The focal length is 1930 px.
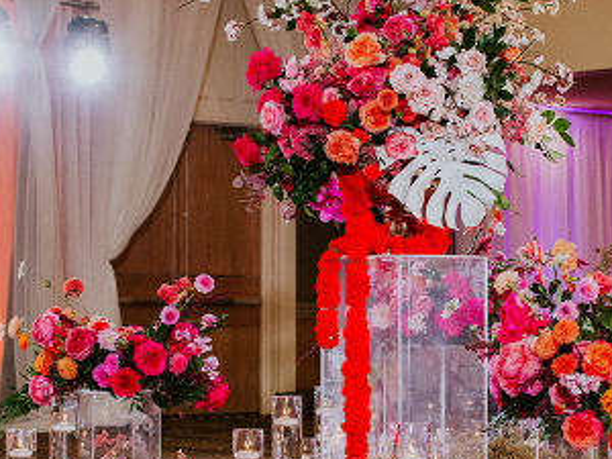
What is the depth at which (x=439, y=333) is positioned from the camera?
519 cm

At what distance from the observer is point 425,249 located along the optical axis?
5835 millimetres

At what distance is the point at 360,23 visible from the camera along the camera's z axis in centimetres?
563

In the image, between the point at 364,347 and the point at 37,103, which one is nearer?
the point at 364,347

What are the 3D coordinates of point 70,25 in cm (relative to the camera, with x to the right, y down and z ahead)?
(-178, -154, 1455)

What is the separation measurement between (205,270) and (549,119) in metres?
10.2

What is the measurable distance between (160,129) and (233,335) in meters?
1.85

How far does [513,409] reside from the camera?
217 inches

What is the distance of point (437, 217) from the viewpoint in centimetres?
547

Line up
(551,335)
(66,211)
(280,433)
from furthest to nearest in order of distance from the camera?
(66,211)
(280,433)
(551,335)

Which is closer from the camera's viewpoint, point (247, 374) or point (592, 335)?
point (592, 335)

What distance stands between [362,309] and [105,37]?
30.6 ft

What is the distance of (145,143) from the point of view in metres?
15.3

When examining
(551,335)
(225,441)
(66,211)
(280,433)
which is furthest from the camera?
(66,211)

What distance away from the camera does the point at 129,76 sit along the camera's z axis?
15144mm

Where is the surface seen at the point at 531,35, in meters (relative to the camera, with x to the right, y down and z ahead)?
(0.67, -0.57, 5.73)

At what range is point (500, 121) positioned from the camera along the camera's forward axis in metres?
5.69

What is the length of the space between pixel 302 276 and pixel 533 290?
439 inches

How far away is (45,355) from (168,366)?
1.31 ft

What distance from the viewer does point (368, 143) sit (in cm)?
563

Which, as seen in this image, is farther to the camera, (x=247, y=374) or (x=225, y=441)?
(x=247, y=374)

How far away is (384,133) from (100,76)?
920 centimetres

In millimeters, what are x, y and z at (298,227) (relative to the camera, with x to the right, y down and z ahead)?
(-63, -17, 16807)
